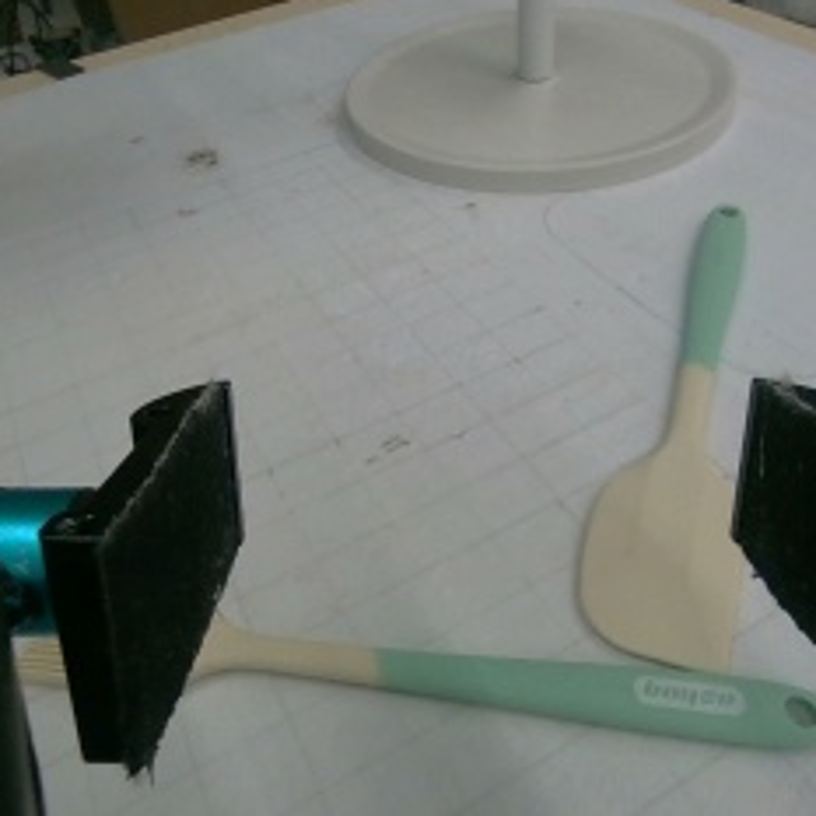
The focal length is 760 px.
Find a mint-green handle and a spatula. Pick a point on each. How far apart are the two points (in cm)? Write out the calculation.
Mint-green handle: pixel (663, 702), depth: about 17.2 cm
Spatula: pixel (660, 562), depth: about 20.4 cm
Gap in the image plane: about 2.7 cm
Depth gap = 20.4 - 17.2 = 3.2 cm
Distance = sqrt(gap in the image plane^2 + depth gap^2) = sqrt(2.7^2 + 3.2^2) = 4.2 cm
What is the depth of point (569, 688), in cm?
17.7
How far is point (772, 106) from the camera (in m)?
0.386
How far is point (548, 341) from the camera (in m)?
0.273
